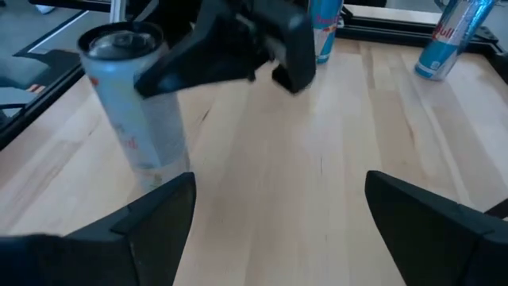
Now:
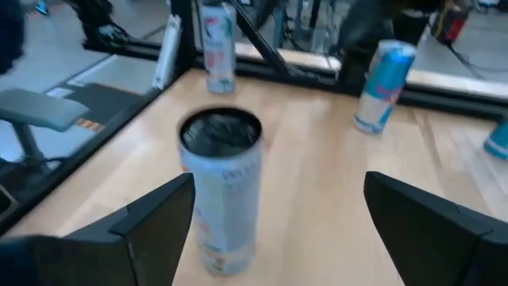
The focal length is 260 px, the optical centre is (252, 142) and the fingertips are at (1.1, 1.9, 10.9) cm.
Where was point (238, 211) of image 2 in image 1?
[160, 120]
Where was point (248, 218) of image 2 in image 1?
[171, 124]
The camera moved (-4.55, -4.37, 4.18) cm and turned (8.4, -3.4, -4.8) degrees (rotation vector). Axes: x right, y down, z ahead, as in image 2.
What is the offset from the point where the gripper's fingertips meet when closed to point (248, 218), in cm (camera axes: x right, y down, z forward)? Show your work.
Same point in image 1: (171, 124)
Lens distortion: small
With the camera's turn undone = (171, 124) rotated by (-8.4, 3.4, 4.8) degrees = (188, 156)
Parallax in y = 156 − 218 = -62 px
Pixels from centre = 156 − 142 = 14 px
Depth = (focal length × move down − pixels from centre × move ahead) / parallax = (260 × (-4.37) − 14 × 4.18) / (-62) = (-1136.2 − 58.52) / (-62) = -1194.72 / (-62) = 19.3 cm
Right of the camera = (x − centre x) × depth / focal length = (248 − 252) × 19.3 / 260 = -0.3 cm
Down from the camera = (y − centre y) × depth / focal length = (218 − 142) × 19.3 / 260 = 5.6 cm
From the fingertips = (right, down, depth) − fingertips = (-0.3, 5.6, 19.3) − (1.1, 1.9, 10.9) = (-1.4, 3.7, 8.4) cm
Between the fingers? no
